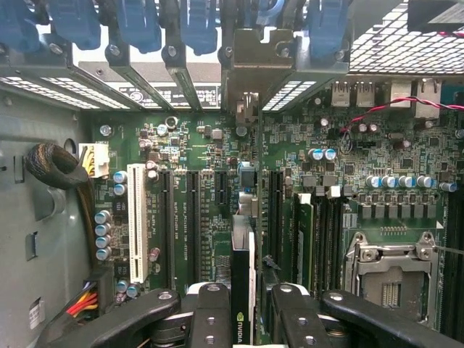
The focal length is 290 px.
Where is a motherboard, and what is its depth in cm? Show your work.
Pixel: (346, 206)
Edge pixels: (95, 191), (446, 219)
Apparent size = sqrt((446 - 95)^2 + (219 - 191)^2) = 352 px
Actual size ≈ 27.4 cm
Depth = focal length * actual size / apparent size = 290 * 27.4 / 352 = 22.6 cm
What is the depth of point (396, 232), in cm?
22.3
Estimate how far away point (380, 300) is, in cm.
22.5
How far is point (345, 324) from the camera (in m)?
0.094
